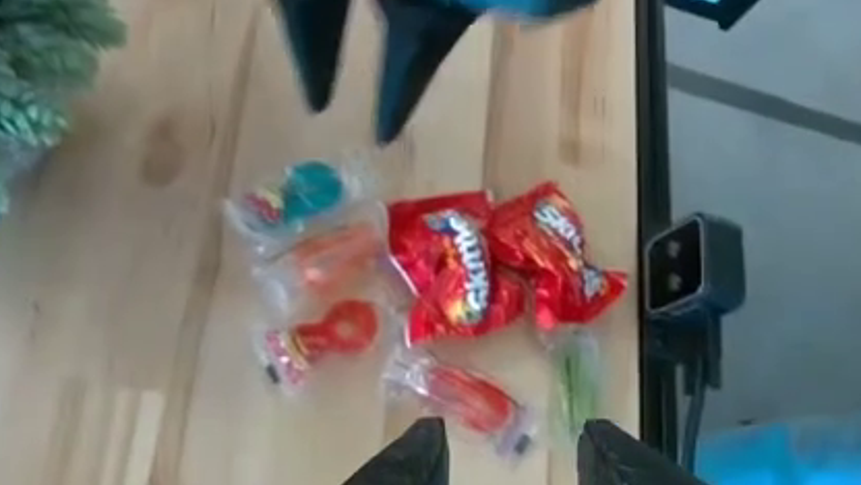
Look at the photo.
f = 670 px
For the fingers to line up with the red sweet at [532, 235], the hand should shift 27 mm right.
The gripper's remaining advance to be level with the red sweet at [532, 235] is 236 mm.
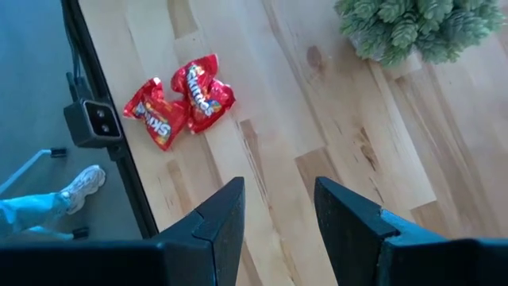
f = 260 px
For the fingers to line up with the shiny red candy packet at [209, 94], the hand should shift 69 mm left.
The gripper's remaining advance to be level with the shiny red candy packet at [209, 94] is 199 mm.
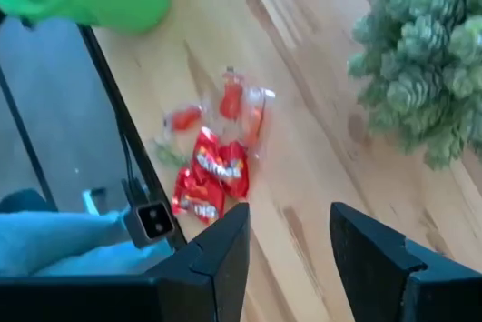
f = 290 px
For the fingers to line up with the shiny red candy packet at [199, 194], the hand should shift 89 mm left.
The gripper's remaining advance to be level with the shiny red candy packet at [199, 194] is 209 mm.
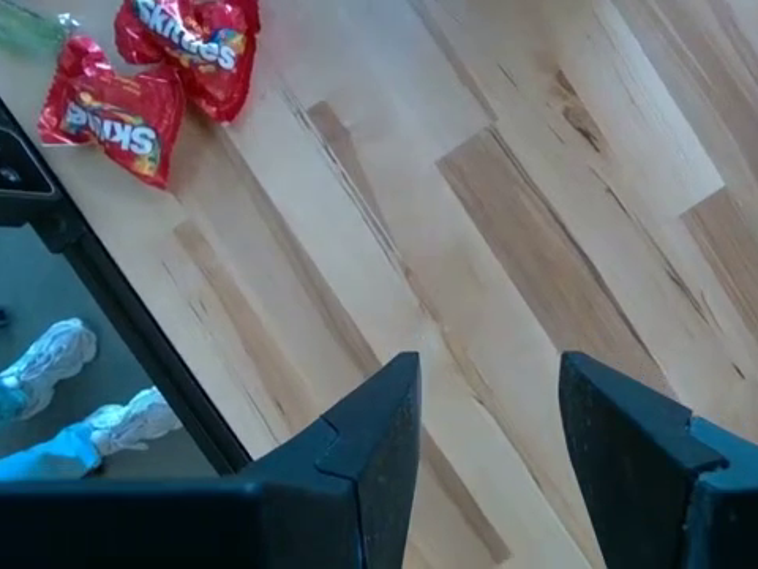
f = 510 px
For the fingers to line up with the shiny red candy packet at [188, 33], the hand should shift 146 mm left.
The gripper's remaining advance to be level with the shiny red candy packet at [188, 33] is 193 mm.
